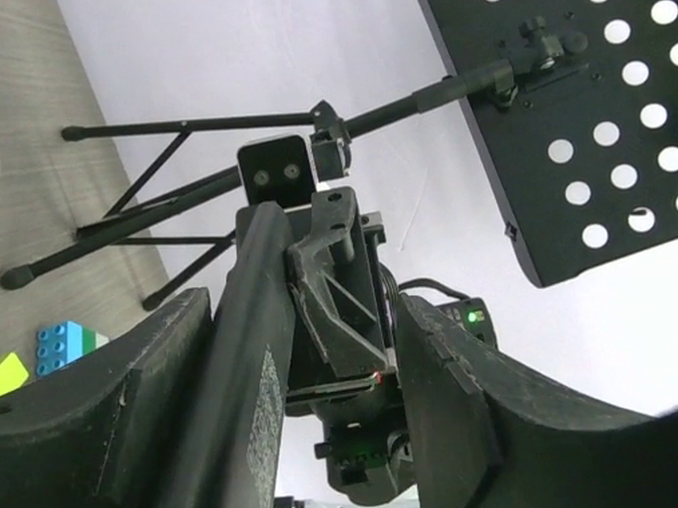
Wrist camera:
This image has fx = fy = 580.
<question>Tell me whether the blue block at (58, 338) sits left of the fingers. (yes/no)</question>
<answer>yes</answer>
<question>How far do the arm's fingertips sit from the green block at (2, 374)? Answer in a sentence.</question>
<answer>Distance from the claw tips to the green block at (2, 374) is estimated at 14.7in.</answer>
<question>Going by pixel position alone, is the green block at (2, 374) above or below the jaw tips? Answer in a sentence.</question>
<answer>The green block at (2, 374) appears below the jaw tips in the image.</answer>
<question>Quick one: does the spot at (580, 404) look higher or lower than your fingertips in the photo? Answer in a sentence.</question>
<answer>In the photo, the spot at (580, 404) appears lower than the fingertips.</answer>
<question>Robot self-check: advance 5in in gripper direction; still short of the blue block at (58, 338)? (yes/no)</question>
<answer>yes</answer>
